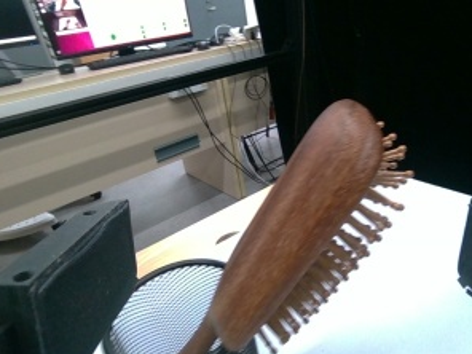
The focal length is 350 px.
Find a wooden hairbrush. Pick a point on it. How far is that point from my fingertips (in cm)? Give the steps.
Where the fingertips would meet: pixel (288, 214), depth ≈ 11.4 cm
Wooden hairbrush: pixel (298, 251), depth ≈ 13.8 cm
Forward = object depth − fingertip depth = 13.8 − 11.4 = 2.4 cm
Right of the fingertips ≈ 0.6 cm
Down from the fingertips ≈ 1.6 cm
Total distance = √(forward² + right² + down²) = √(2.4² + 0.6² + 1.6²) = 2.9 cm
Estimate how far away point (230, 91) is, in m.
1.55
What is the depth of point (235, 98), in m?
1.58
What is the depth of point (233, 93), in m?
1.56
